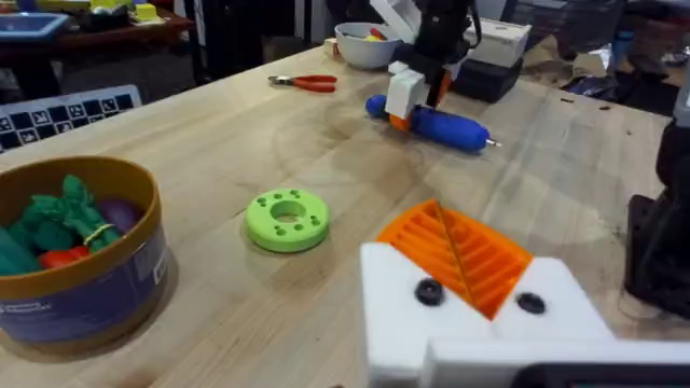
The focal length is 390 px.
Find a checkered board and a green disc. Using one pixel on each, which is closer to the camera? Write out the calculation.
Checkered board: pixel (35, 120), depth ≈ 129.0 cm
Green disc: pixel (288, 220), depth ≈ 42.8 cm
Depths: 42.8 < 129.0
Answer: green disc
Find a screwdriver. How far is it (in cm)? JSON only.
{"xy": [446, 128], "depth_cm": 58.1}
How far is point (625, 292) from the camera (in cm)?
38.7
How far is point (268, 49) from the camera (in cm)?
227.0
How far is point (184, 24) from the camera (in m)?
1.466
